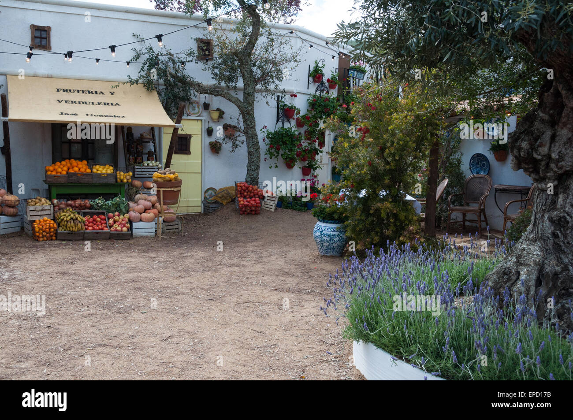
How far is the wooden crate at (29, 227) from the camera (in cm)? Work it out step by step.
Edge pixels: (25, 216), (32, 236)
Actual span ≈ 39.2 cm
Span in pixels = sqrt((32 - 25)^2 + (236 - 216)^2) = 21 px
Focal length ≈ 460 px
Distance from the camera = focal length * actual span / span in pixels = 460 * 39.2 / 21 = 858.7 cm
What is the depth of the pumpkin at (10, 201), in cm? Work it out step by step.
Edge pixels: (2, 200), (19, 200)
Actual span ≈ 33.8 cm
Span in pixels = 19 - 2 = 17 px
Distance from the camera = focal length * actual span / span in pixels = 460 * 33.8 / 17 = 914.6 cm
